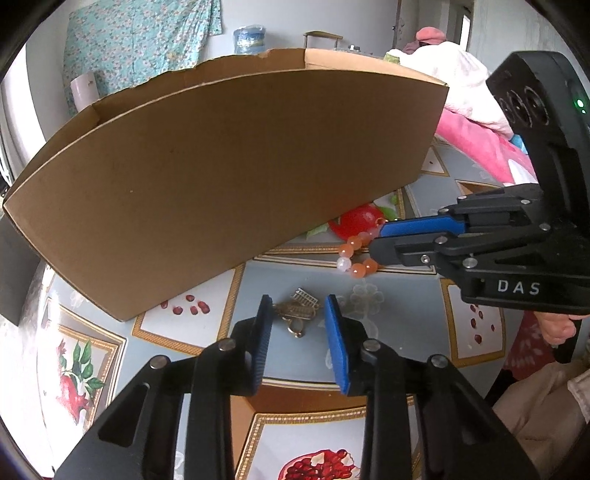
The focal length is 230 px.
Distance of the patterned desk at (409,320) from camera < 16 centimeters? Return a boolean.
Answer:
True
From this vantage point, how far off is the large open box at (229,177) in centimetres?
Answer:
9.4 centimeters
Tell me how far into the scene the small comb-like charm at (299,312) sits, measured from the camera. (Unit: centimetres)
Answer:
13.1 centimeters
How far are the patterned desk at (409,320) and the point at (154,141) from each other in centimetres?
Answer:
16.1 centimeters
